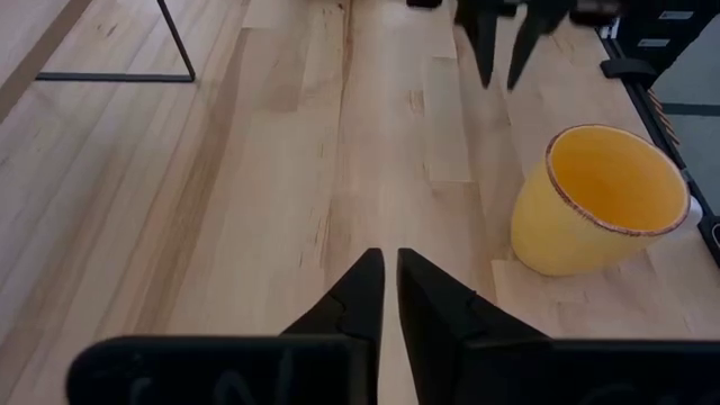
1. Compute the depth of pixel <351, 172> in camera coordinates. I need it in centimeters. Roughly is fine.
36 cm
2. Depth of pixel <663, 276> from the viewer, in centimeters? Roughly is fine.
31 cm
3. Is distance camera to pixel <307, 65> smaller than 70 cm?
yes
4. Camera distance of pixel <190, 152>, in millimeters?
364 mm
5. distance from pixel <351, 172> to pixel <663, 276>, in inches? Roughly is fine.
11 in
